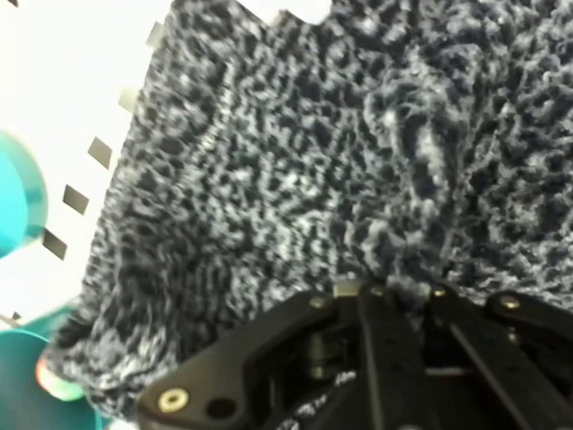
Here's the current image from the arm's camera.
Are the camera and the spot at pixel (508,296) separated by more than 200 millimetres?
No
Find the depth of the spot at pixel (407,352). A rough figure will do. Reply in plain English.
The spot at pixel (407,352) has a depth from the camera of 91 millimetres.
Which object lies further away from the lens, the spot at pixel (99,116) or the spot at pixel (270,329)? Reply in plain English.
Looking at the spot at pixel (99,116) and the spot at pixel (270,329), the one further back is the spot at pixel (99,116).
